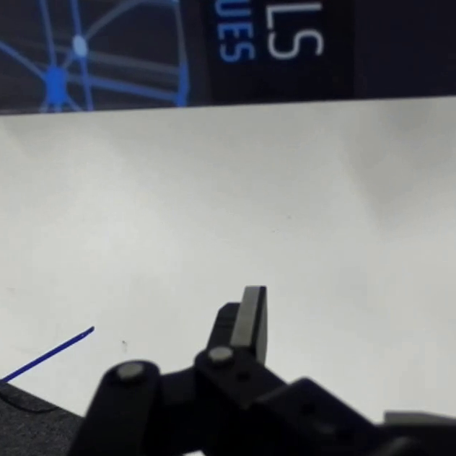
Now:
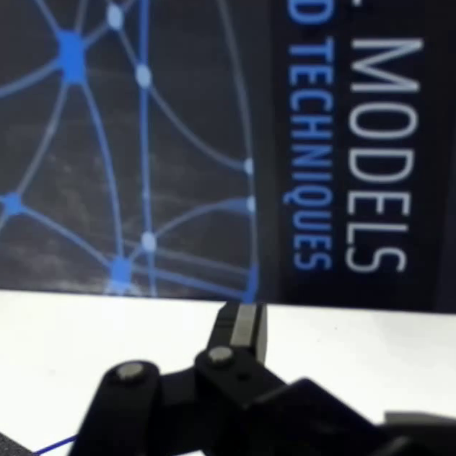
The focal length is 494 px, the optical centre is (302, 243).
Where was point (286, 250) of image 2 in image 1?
[212, 42]
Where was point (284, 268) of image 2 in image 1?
[211, 62]
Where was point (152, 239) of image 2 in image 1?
[83, 42]
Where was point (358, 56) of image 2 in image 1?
out of view
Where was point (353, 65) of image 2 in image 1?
out of view
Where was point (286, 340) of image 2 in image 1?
[242, 233]
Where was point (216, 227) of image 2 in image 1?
[143, 23]
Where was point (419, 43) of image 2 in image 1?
out of view
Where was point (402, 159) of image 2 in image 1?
out of view
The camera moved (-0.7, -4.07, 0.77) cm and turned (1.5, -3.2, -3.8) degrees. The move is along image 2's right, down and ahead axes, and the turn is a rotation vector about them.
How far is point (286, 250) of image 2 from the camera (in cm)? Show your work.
Same point in image 1: (212, 42)
Lens distortion: small
Without the rotation = (212, 42) rotated by (-1.5, 3.2, 3.8) degrees = (254, 54)
Disparity in y = 54 - 250 = -196 px
Pixels from centre = 54 - 243 = -189 px
Depth = (focal length * move down - pixels from centre * move ahead) / disparity = (494 * (-4.07) - (-189) * 0.77) / (-196) = (-2010.58 - (-145.53)) / (-196) = -1865.05 / (-196) = 9.5 cm
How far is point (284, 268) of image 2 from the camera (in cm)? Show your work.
Same point in image 1: (211, 62)
Lens distortion: small
Without the rotation = (211, 62) rotated by (-1.5, 3.2, 3.8) degrees = (251, 73)
Disparity in y = 73 - 268 = -195 px
Pixels from centre = 73 - 243 = -170 px
Depth = (focal length * move down - pixels from centre * move ahead) / disparity = (494 * (-4.07) - (-170) * 0.77) / (-195) = (-2010.58 - (-130.9)) / (-195) = -1879.68 / (-195) = 9.6 cm
